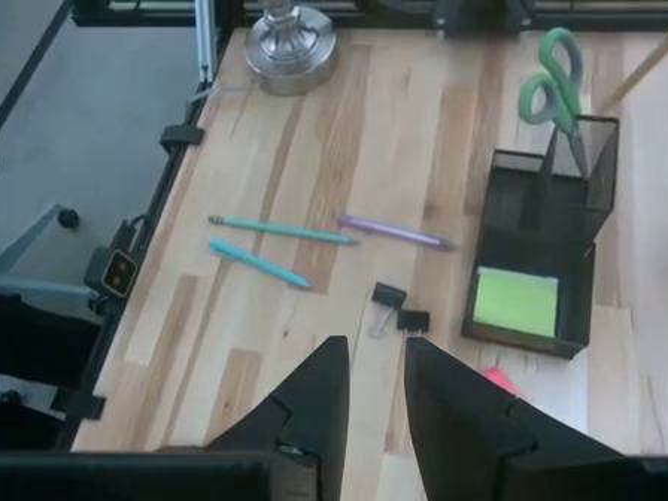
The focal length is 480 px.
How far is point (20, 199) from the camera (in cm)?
182.2
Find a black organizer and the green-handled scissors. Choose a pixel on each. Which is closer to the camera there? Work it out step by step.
Black organizer: pixel (549, 202), depth ≈ 48.3 cm
Green-handled scissors: pixel (559, 84), depth ≈ 40.9 cm
Compare the depths: 40.9 < 48.3
Answer: green-handled scissors
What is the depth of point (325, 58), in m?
0.630
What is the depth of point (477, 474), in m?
0.067
